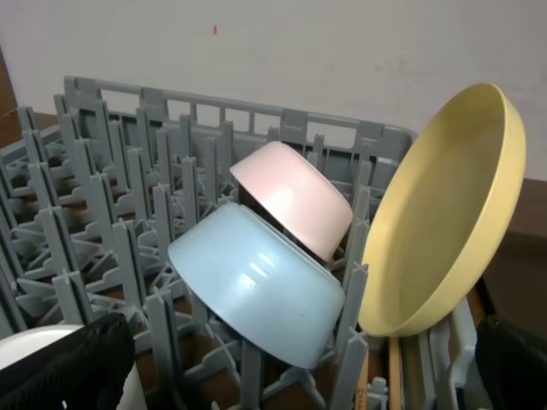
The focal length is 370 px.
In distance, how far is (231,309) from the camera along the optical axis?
0.185m

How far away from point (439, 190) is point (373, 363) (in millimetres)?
150

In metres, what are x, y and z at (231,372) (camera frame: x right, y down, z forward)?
(-0.028, 0.114, 0.253)

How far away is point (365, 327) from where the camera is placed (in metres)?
0.252

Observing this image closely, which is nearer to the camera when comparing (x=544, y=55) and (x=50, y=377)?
(x=50, y=377)

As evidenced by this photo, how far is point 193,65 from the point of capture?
1.922 feet

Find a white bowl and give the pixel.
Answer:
[19,355]

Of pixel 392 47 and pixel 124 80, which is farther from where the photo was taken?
pixel 124 80

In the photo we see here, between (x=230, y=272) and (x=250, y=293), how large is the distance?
0.048 ft

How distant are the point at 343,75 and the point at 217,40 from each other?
19.7cm

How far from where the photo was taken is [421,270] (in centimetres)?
27.0

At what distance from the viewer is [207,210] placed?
0.413m

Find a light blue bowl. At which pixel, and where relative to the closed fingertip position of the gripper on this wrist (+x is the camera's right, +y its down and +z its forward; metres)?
(259, 279), offset (-0.013, 0.004, 0.095)

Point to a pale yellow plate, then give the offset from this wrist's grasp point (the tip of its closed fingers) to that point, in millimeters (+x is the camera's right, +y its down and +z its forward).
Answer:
[442,228], offset (123, -16, 178)

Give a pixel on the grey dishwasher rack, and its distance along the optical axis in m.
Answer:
(105, 181), 0.318 m

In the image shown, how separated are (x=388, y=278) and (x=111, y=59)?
21.59 inches

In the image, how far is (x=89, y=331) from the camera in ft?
0.273

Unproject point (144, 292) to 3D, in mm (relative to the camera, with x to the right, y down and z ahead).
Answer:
(-99, 67, 292)

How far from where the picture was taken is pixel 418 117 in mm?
565

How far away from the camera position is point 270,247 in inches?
7.80

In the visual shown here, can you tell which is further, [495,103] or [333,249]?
[333,249]
